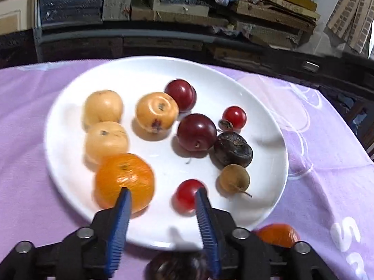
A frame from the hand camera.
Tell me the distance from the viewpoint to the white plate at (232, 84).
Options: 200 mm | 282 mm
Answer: 282 mm
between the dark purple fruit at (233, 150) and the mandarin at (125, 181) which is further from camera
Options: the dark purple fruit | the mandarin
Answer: the dark purple fruit
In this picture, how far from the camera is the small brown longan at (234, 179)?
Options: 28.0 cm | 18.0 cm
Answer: 18.0 cm
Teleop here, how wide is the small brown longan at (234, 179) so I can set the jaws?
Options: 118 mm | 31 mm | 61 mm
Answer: 31 mm
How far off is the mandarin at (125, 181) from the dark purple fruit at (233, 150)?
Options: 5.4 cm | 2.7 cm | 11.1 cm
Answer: 11.1 cm
